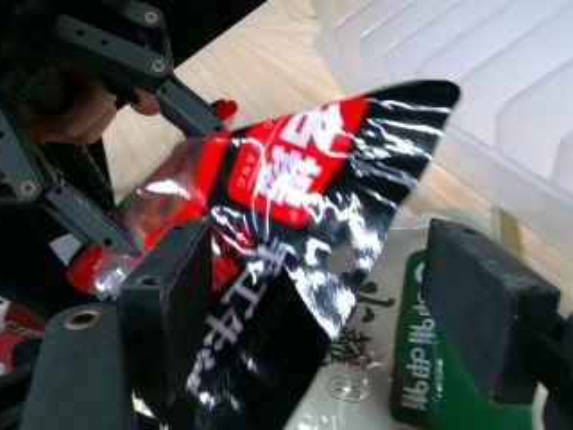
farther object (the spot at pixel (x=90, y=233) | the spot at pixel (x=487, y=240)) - The spot at pixel (x=90, y=233).
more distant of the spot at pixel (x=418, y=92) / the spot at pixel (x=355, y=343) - The spot at pixel (x=355, y=343).
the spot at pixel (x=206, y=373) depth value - 104 mm.
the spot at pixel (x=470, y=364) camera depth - 82 mm.
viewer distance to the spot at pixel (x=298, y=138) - 111 mm.
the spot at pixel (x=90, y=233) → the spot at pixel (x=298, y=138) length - 86 mm.
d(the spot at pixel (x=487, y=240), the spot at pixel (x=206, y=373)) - 77 mm.
